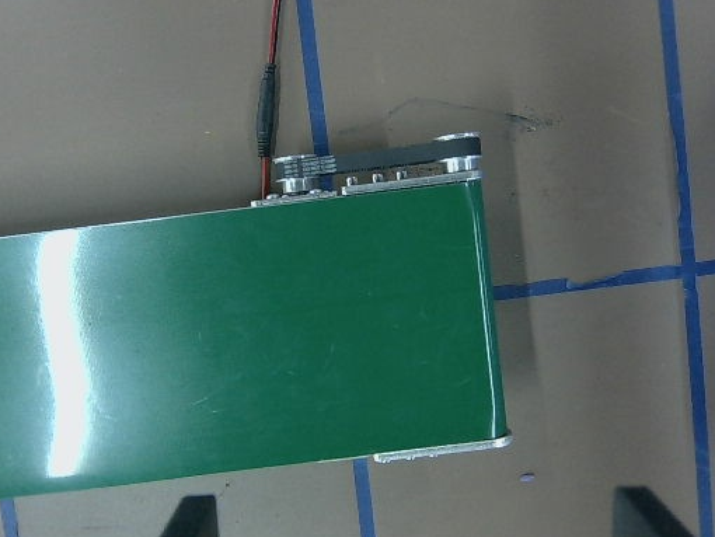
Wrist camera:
Distance from the spot at 687,424 to the spot at 82,103? Use centimetres. Somewhere around 46.6 cm.
The spot at 243,125 is how far from the camera? Use centimetres. Approximately 42.9 cm.
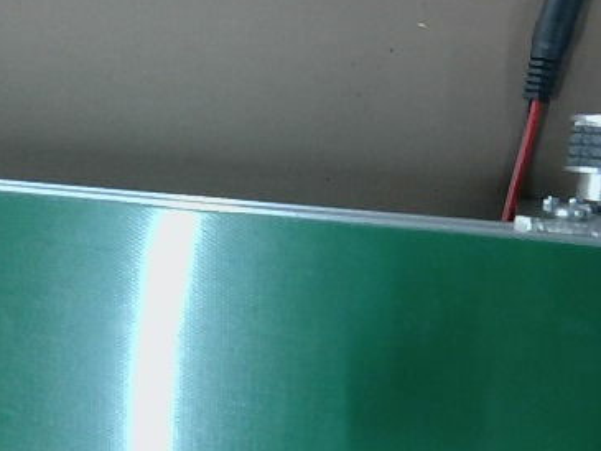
Distance from the spot at 287,153 to the spot at 504,232? Use centimetres. Somewhere around 9.7 cm.
The spot at 165,362 is how far from the camera? Use centimetres. Approximately 19.5 cm.
